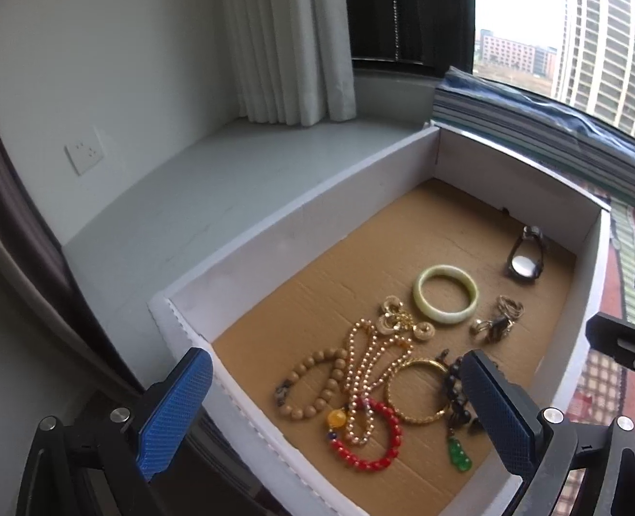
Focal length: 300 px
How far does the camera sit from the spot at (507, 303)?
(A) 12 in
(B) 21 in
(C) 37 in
(A) 12 in
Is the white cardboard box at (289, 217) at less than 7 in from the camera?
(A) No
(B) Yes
(A) No
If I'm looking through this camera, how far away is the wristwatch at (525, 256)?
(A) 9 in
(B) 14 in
(B) 14 in
